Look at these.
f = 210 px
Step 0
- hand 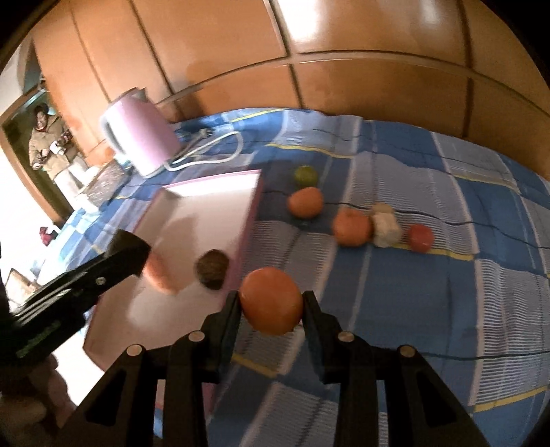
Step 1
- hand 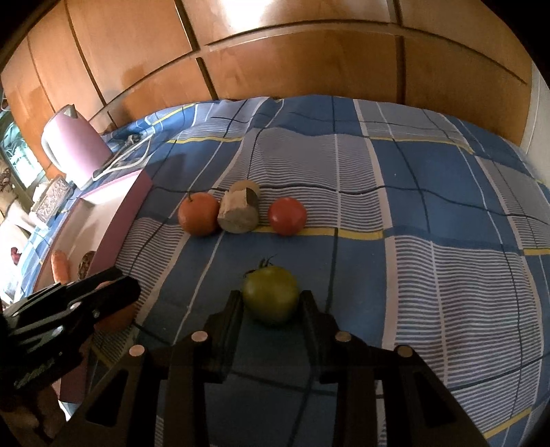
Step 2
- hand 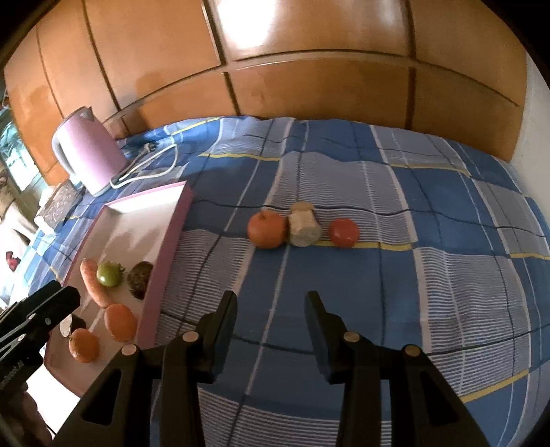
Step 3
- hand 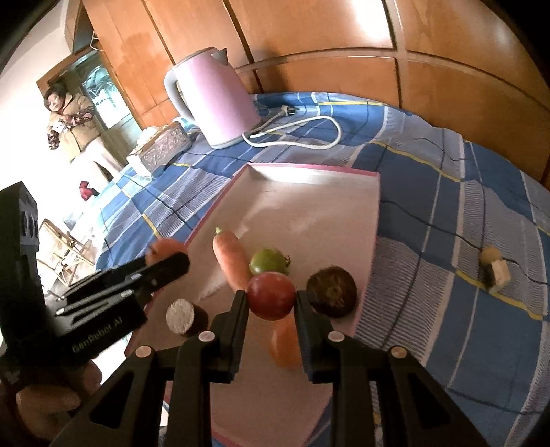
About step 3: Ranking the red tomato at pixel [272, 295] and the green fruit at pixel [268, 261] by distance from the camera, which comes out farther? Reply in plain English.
The more distant is the green fruit.
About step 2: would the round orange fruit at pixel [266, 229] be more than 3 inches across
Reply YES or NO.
NO
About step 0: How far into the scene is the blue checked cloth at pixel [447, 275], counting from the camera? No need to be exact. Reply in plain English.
It's roughly 6 inches from the lens.
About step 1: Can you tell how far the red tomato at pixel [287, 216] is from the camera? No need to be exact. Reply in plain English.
I'd estimate 6 inches.
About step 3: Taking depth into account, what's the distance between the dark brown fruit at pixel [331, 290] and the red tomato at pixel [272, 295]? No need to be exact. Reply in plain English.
That's roughly 3 inches.
